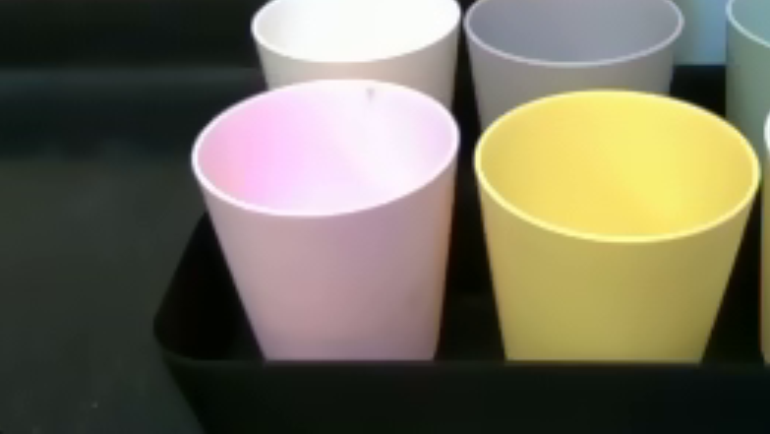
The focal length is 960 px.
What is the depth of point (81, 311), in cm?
36.2
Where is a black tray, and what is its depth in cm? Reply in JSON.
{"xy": [744, 408], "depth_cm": 26.3}
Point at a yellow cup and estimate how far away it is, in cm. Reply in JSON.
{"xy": [621, 172], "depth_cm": 29.8}
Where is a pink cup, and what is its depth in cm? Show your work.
Pixel: (325, 157)
Edge pixels: (325, 81), (325, 358)
Size in the image = 358 − 81 = 277 px
Physical size ≈ 8.5 cm
Depth = focal length × physical size ÷ size in the image = 960 × 8.5 ÷ 277 = 29.5 cm
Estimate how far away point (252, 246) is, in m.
0.260
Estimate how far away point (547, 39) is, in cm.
37.9
